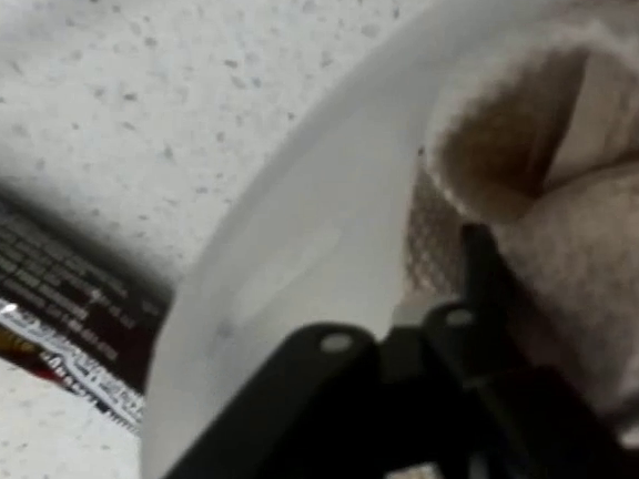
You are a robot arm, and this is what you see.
> what is distance of point (128, 171) to the camera
21 cm
> Is point (371, 158) out past 10 cm from the camera?
yes
> What's the 3D distance point (519, 163) to point (83, 80)?
10 cm
> Which sits closer to the camera, point (556, 309) or point (83, 80), in this frame?
point (556, 309)
> Guess how far point (519, 163) is from the lens.
14 cm
